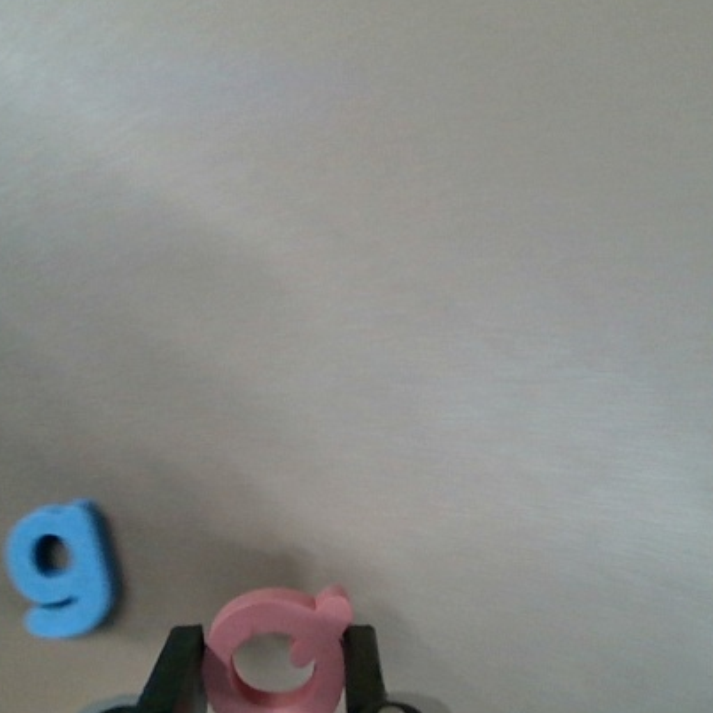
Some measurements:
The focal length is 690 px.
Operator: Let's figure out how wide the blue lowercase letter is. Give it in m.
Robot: 0.026 m
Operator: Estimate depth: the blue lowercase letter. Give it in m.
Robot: 0.180 m
